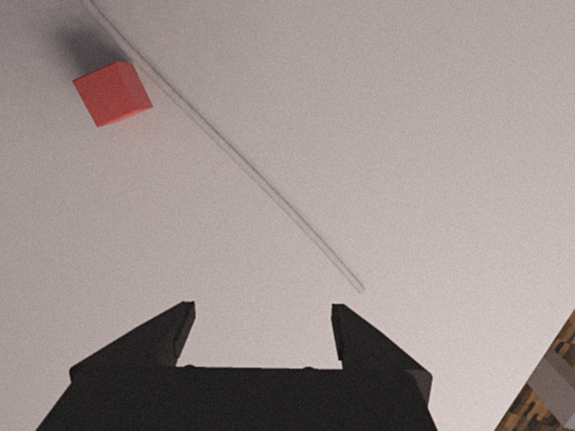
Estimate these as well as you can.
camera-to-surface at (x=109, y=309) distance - 0.336 metres
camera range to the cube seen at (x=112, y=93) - 0.247 metres
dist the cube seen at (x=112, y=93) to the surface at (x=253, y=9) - 0.110 metres
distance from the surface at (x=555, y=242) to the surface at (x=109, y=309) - 0.389 metres
